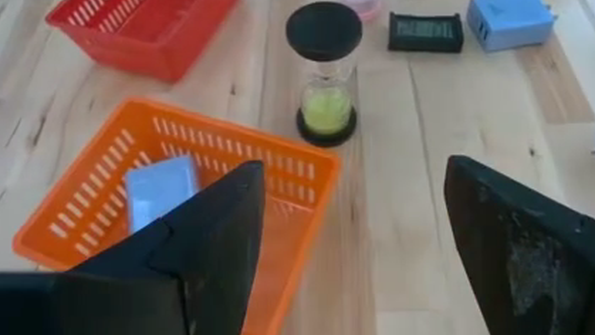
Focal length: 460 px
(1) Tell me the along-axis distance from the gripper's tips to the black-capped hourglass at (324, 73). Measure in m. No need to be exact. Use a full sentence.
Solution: The along-axis distance from the fingertips to the black-capped hourglass at (324, 73) works out to 0.19 meters.
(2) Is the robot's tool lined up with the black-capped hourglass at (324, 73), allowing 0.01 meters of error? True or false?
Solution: False.
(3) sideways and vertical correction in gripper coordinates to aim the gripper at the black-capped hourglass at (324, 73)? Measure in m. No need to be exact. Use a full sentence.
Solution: In the gripper frame, pointing the fingers straight at the black-capped hourglass at (324, 73) calls for a shift of 0.01 meters to the left and 0.03 meters down.
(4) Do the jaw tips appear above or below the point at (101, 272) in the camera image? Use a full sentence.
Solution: The jaw tips appear above the point at (101, 272) in the camera image.
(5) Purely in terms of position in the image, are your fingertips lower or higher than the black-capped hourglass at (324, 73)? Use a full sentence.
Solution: The fingertips are lower in the image.
